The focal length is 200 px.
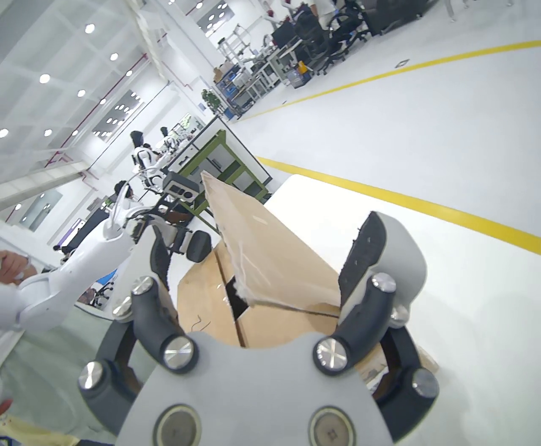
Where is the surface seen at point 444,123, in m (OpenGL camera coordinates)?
(1.087, 0.545, -1.111)

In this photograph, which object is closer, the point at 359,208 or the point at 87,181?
the point at 359,208

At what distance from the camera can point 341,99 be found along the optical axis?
89.24 inches

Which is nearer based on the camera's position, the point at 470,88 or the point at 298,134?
the point at 470,88

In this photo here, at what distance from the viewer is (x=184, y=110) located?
5909mm

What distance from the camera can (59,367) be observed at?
500mm

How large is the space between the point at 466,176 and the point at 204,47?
669.5 centimetres

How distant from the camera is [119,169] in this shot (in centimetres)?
548.0

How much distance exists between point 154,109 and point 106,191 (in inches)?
105.33

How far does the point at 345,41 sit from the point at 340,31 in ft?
0.601

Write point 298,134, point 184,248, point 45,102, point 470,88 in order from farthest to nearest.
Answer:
point 45,102 → point 298,134 → point 470,88 → point 184,248

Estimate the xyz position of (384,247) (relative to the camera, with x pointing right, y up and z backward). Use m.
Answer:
(0.047, -0.013, -0.077)

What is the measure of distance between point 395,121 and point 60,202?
23.534 ft

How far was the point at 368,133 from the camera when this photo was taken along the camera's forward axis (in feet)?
5.102

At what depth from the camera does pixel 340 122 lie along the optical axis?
1.952 meters

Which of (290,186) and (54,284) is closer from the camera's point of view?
(54,284)

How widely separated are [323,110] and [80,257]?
268.6 centimetres

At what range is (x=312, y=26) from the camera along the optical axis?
311.2 cm

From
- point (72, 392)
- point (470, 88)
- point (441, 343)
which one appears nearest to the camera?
point (441, 343)

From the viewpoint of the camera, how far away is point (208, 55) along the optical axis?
5.352 m

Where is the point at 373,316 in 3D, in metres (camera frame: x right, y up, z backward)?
(0.037, -0.034, -0.064)

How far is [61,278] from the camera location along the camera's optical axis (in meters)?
0.429

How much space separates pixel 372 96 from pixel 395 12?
5.611ft
